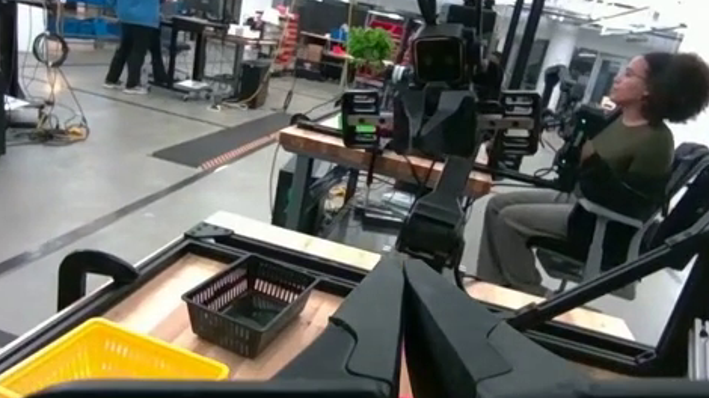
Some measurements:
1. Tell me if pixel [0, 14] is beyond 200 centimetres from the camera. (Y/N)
Y
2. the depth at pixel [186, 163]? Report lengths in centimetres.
369 centimetres
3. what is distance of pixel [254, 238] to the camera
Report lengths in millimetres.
838 millimetres
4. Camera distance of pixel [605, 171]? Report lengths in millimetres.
1749 millimetres
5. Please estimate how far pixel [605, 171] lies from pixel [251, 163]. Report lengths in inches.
115 inches
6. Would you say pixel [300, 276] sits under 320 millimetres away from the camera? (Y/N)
N
